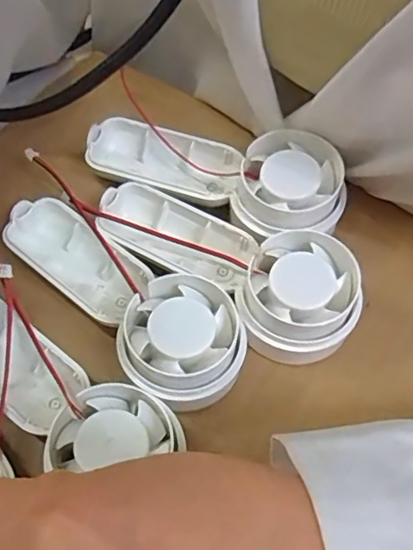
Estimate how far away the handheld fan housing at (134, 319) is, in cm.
21.2
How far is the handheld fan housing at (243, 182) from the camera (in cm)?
23.2
